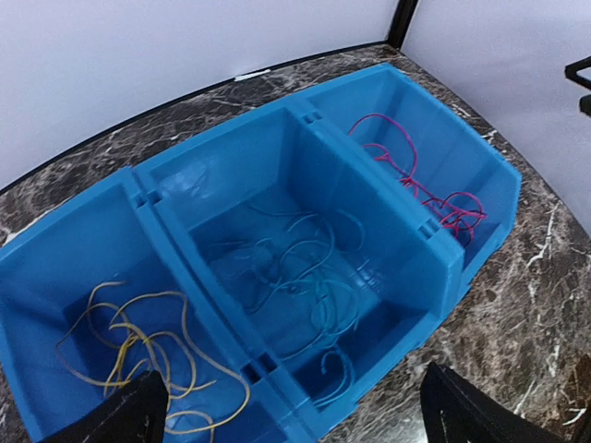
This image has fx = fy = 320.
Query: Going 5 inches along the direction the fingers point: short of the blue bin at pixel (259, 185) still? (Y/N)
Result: Y
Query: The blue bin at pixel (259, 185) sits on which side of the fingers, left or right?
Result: left
